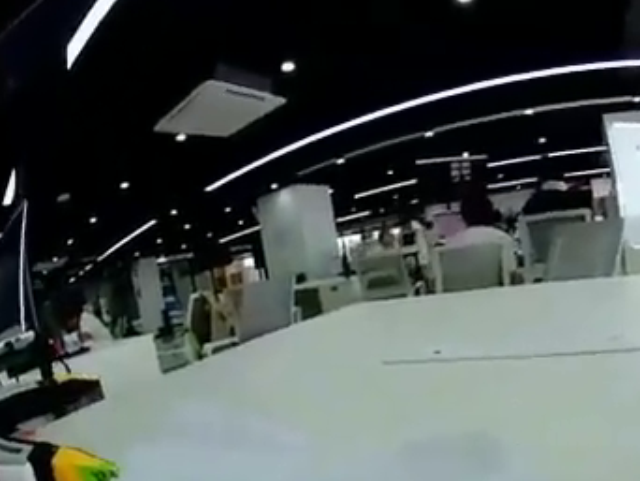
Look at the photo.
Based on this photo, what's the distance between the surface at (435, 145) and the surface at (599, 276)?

Approx. 479.1 centimetres.

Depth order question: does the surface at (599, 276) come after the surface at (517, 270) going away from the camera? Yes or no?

No.

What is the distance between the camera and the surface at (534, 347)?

Approx. 36.9 centimetres.

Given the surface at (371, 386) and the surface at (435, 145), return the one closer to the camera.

The surface at (371, 386).

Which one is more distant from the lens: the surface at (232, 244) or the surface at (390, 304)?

The surface at (232, 244).

